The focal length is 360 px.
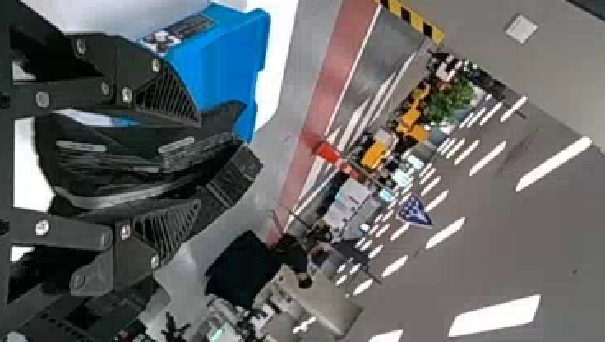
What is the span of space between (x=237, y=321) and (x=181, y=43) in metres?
5.600

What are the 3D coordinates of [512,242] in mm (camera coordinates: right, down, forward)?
(2187, 748, 3643)

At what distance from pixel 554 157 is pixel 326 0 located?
3550 mm

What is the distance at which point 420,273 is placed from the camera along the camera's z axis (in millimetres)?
4929

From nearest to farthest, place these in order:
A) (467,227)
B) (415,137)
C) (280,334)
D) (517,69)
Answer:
(517,69), (467,227), (280,334), (415,137)

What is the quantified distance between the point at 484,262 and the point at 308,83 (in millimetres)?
2685

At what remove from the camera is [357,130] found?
677.0 centimetres

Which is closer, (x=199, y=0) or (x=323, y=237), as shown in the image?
(x=199, y=0)

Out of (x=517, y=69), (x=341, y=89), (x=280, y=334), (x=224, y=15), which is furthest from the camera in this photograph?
(x=280, y=334)

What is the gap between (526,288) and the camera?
2914 mm

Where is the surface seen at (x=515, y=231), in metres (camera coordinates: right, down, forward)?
(2.298, 0.649, 3.764)

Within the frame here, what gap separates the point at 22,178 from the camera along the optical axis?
416 mm

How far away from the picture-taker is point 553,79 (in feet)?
6.826

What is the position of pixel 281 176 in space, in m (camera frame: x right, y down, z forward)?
(-0.257, 0.072, 4.549)

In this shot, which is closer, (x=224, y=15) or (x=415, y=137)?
(x=224, y=15)

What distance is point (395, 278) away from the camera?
17.975 feet

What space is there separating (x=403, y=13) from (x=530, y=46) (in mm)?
840

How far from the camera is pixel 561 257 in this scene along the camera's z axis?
2.852 metres

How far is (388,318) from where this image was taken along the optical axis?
4.679m

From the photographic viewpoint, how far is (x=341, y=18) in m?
2.870

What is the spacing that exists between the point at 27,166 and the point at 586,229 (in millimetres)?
3654

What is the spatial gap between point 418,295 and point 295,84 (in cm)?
313.9

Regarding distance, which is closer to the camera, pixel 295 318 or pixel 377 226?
pixel 295 318
